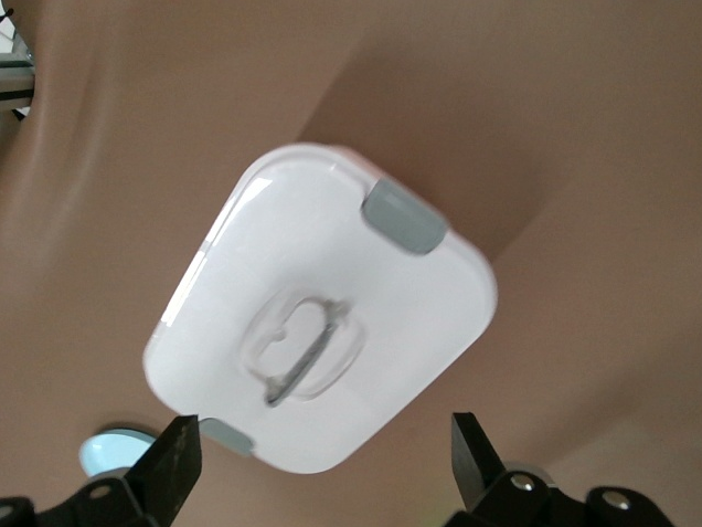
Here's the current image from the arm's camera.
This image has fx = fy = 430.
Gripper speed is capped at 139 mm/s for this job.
[request] Work out whether the box located at (362, 275) or pixel (220, 191) is the more distant one.
[reply] pixel (220, 191)
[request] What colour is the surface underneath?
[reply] The surface underneath is brown.
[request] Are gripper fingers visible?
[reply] Yes, two gripper fingers show at the bottom edge.
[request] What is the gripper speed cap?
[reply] 139 mm/s
[request] Which is the closer of the two, pixel (162, 344) or pixel (406, 477)?
[reply] pixel (162, 344)
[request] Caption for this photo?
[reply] Lidded container on a cloth
